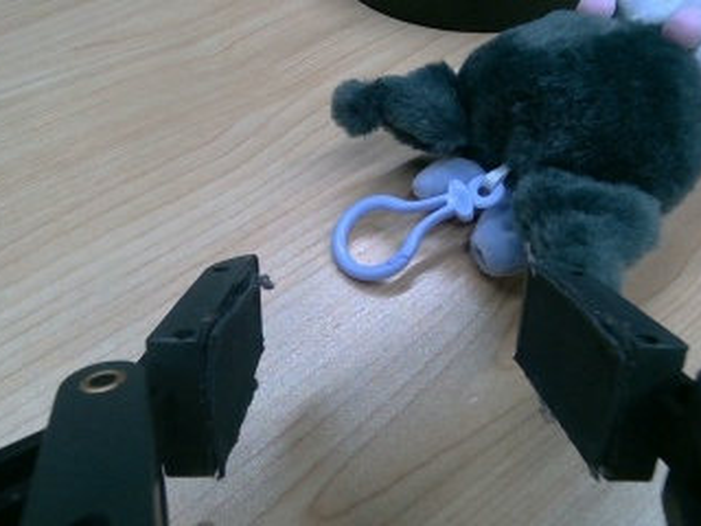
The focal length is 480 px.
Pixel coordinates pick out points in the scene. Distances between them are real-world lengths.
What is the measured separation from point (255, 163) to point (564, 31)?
0.105 meters

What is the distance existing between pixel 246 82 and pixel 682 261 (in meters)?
0.171

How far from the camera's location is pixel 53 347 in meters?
0.133

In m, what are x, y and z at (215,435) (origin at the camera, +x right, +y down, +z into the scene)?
(-0.020, 0.026, 0.071)

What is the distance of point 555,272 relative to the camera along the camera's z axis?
88 mm

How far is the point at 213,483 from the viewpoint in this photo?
0.368 ft

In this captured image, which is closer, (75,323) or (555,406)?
(555,406)

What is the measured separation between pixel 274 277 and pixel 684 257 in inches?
4.84

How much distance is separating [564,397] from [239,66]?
18.4cm

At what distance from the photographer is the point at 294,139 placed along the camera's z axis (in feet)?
0.583

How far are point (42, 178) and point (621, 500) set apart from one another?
0.667ft

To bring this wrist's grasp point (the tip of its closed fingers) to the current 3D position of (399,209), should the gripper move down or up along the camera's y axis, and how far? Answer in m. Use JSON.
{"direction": "up", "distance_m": 0.024}

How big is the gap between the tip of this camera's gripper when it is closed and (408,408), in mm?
31

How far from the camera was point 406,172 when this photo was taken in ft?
0.544

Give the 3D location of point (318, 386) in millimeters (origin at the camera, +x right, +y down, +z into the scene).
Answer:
(-8, 32, 124)

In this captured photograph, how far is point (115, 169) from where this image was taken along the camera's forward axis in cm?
17.2

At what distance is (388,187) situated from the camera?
6.39 inches

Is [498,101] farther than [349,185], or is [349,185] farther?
[349,185]

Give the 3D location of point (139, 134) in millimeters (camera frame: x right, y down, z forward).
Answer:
(-82, -50, 182)

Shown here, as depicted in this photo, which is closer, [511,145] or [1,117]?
[511,145]

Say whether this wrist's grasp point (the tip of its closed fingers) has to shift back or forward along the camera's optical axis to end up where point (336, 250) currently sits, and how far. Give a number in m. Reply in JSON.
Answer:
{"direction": "forward", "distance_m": 0.031}

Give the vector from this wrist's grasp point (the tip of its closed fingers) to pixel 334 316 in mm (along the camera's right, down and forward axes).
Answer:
(-13, 8, 22)

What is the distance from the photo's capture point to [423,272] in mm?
143

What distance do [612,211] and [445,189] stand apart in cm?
4.7

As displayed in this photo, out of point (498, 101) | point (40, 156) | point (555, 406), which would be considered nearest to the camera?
point (555, 406)

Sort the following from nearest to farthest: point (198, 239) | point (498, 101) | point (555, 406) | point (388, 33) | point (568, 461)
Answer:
1. point (555, 406)
2. point (568, 461)
3. point (498, 101)
4. point (198, 239)
5. point (388, 33)

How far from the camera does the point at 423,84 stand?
0.465 feet
